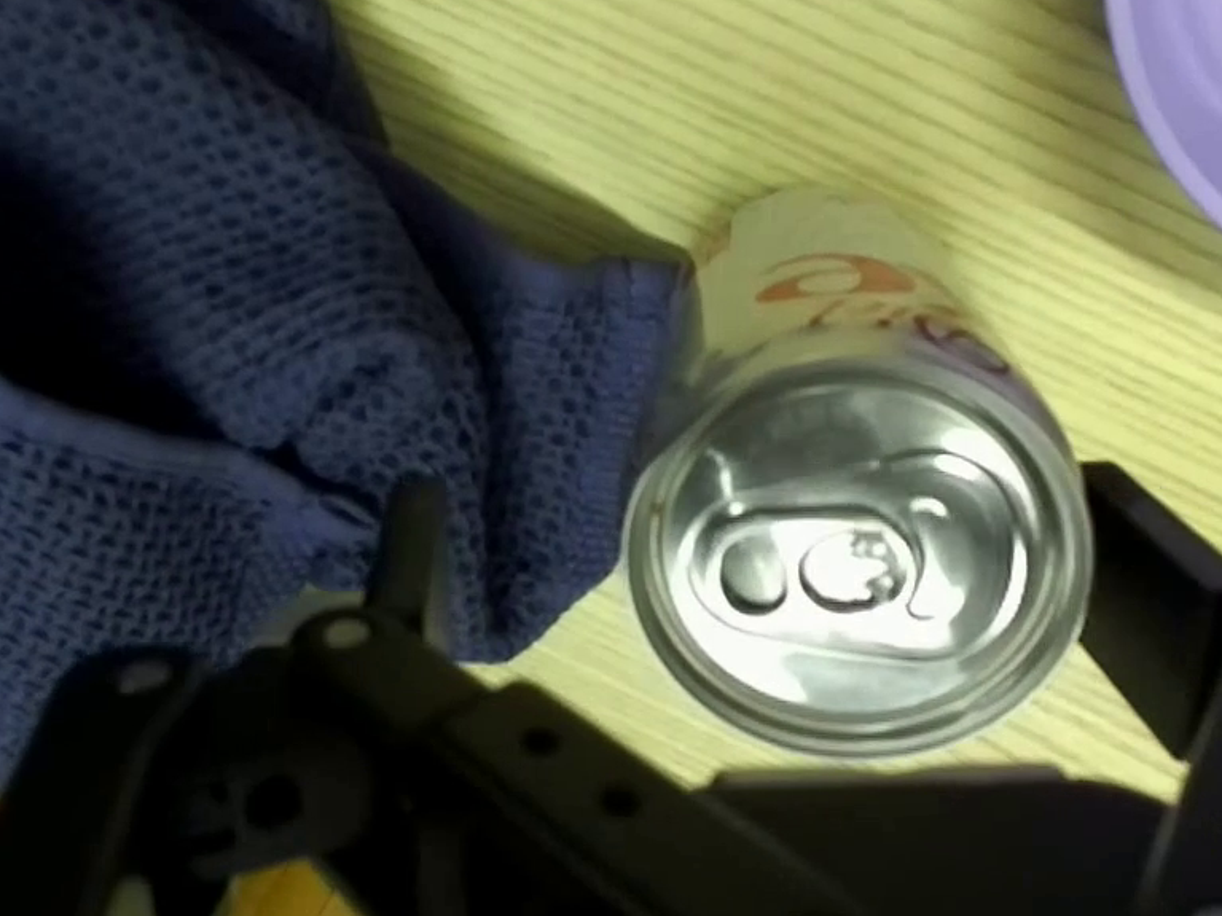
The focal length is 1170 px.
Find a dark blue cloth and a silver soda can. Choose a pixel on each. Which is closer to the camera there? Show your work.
Dark blue cloth: at (94, 325), depth ≈ 21.0 cm
Silver soda can: at (859, 516), depth ≈ 14.0 cm
Comparison: 14.0 < 21.0
Answer: silver soda can
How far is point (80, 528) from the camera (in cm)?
20.2
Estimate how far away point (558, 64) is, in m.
0.22
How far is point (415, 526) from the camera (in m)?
0.14
